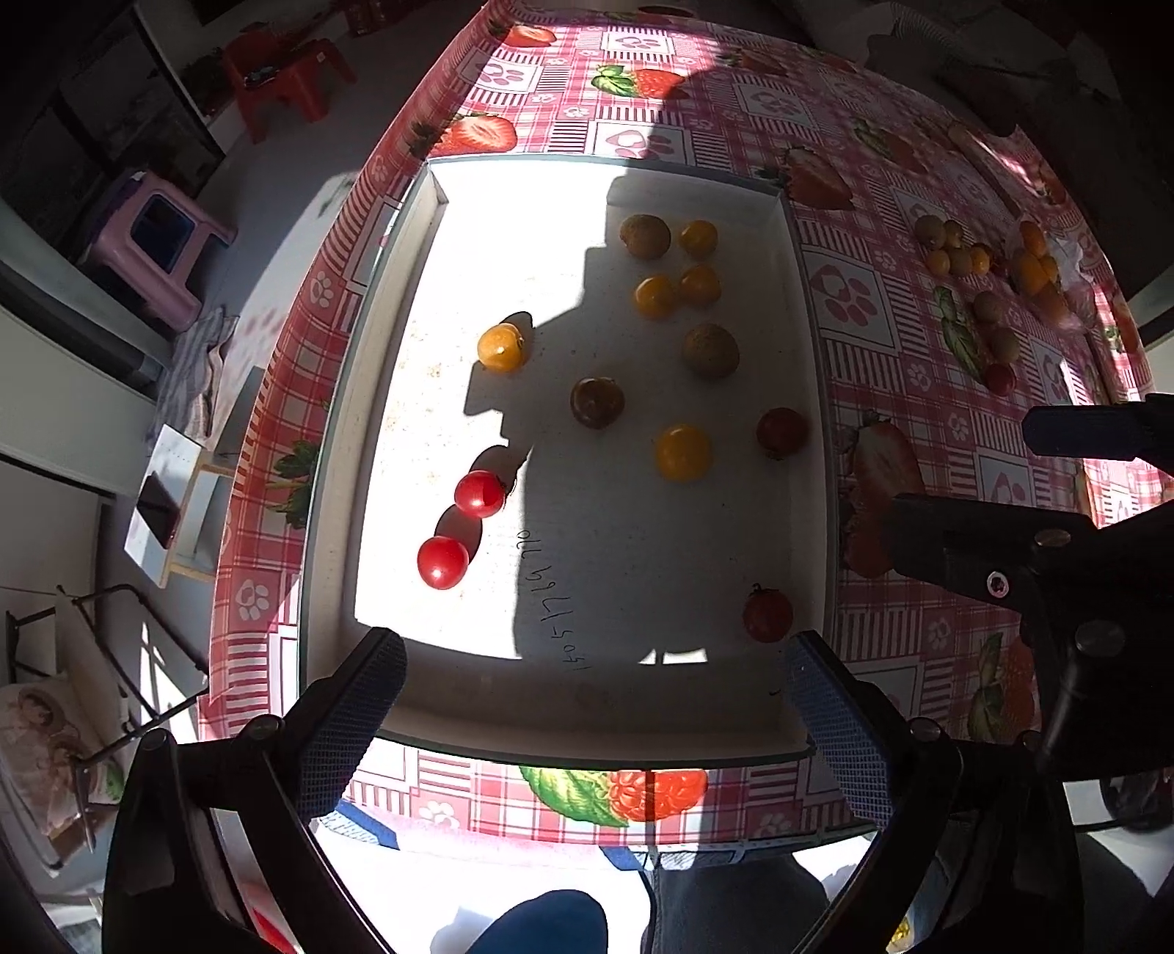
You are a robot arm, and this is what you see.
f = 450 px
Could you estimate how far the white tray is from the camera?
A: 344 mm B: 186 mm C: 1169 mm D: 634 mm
B
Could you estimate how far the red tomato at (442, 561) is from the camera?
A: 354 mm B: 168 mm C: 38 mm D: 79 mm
B
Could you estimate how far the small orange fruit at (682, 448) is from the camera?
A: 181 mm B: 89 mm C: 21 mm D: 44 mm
A
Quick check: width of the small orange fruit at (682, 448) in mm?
24 mm
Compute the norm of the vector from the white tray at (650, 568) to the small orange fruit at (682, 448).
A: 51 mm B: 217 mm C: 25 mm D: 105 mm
A
